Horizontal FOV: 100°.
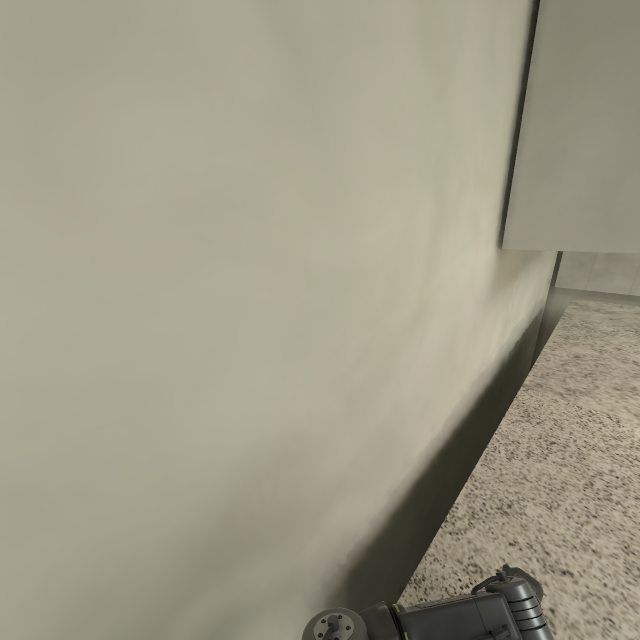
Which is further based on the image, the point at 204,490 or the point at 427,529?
the point at 427,529

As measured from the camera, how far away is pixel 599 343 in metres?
1.448

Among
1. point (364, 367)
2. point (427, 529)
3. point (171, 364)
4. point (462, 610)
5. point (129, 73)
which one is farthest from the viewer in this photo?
point (427, 529)

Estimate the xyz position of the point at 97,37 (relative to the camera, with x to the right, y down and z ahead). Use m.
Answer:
(-0.190, -0.241, 0.226)

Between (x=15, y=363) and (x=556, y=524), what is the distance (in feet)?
3.853

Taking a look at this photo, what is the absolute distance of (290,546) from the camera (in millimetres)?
580

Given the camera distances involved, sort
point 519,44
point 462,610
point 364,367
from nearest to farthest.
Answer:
point 462,610
point 364,367
point 519,44

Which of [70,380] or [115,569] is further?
[115,569]

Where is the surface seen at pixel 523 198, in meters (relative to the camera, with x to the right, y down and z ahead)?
(0.726, -0.433, 0.944)

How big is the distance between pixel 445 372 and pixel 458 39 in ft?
3.029

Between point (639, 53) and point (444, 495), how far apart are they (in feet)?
5.858

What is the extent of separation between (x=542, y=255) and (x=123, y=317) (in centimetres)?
224.3

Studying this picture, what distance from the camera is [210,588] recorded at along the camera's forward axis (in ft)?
1.482

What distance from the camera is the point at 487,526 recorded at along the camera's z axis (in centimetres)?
74.7

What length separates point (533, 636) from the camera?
0.380 metres

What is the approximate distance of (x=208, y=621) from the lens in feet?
1.528

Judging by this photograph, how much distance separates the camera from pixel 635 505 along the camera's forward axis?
750 mm

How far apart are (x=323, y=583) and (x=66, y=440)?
2.596 ft

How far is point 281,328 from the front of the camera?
1.404 ft

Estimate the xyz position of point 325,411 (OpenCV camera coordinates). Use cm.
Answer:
(1.2, 19.2, 55.5)

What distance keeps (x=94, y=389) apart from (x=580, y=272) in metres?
2.836

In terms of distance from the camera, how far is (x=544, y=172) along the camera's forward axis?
0.882 meters
